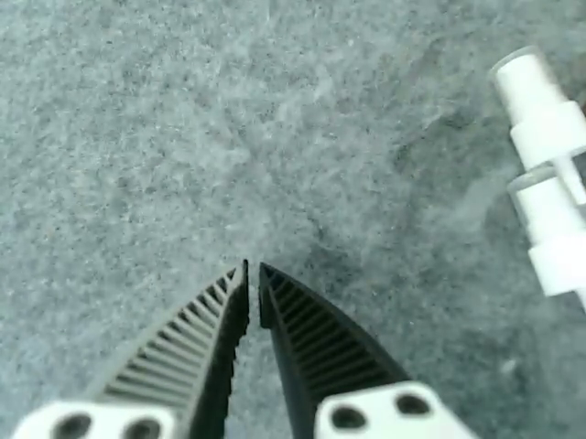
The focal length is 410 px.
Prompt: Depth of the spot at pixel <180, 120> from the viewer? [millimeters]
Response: 160mm.

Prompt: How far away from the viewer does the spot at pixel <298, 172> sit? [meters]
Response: 0.151m.

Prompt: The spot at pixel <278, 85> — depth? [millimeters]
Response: 158mm.

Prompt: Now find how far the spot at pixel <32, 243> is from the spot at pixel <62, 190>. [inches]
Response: 0.9in.

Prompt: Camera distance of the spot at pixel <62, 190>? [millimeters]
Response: 160mm.

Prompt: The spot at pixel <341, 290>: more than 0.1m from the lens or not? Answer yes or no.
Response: Yes.

